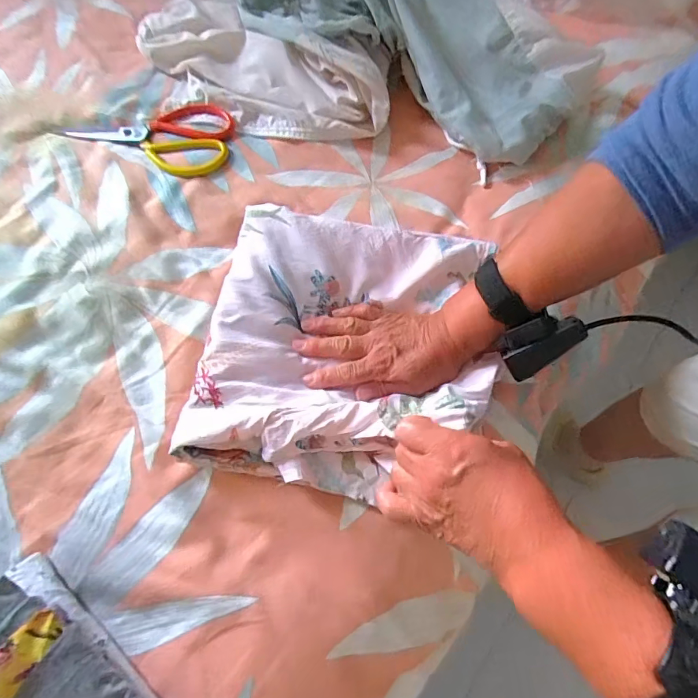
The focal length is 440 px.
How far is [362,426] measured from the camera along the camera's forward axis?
375 mm

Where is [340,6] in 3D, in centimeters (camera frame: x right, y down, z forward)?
(-1.0, -40.7, 52.7)

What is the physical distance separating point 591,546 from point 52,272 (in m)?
0.531

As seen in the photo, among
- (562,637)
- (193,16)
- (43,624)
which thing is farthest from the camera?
(193,16)

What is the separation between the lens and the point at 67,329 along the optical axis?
1.456ft

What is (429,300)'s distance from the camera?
480 millimetres

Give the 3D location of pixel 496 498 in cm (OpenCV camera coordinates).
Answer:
(9.0, 9.2, 27.2)

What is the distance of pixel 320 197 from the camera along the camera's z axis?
530 millimetres

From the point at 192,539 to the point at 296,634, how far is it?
110mm

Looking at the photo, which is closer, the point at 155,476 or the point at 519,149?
the point at 155,476

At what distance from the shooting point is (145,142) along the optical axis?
550 millimetres

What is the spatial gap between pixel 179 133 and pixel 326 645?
22.60 inches

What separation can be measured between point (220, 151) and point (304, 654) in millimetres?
521

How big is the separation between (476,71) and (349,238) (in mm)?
283

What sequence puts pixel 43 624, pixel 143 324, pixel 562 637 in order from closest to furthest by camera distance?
1. pixel 562 637
2. pixel 43 624
3. pixel 143 324

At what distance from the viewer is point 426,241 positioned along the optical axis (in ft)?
1.596

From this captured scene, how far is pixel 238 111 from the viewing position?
564 millimetres

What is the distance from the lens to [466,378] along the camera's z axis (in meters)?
0.418

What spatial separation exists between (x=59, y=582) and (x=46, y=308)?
260mm

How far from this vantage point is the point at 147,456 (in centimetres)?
38.6

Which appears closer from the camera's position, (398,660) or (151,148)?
(398,660)

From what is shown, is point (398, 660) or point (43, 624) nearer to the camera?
point (43, 624)

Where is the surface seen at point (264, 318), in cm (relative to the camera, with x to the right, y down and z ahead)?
(-8.4, -3.1, 44.6)
